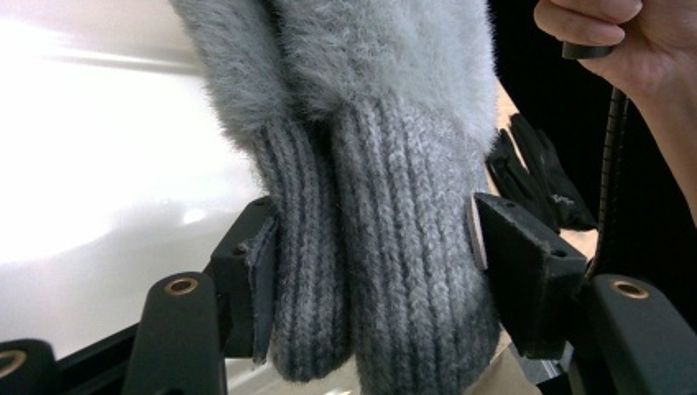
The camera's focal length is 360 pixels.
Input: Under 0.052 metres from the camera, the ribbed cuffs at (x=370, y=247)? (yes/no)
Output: No.
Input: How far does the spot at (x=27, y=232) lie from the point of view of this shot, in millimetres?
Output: Roughly 180 millimetres from the viewpoint.
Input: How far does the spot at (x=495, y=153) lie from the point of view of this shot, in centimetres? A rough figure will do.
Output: Looks like 50 centimetres.
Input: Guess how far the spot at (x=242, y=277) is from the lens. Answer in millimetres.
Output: I'd estimate 70 millimetres.
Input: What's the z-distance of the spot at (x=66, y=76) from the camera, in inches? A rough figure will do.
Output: I'd estimate 9 inches.
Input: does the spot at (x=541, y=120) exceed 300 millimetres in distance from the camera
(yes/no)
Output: Yes.
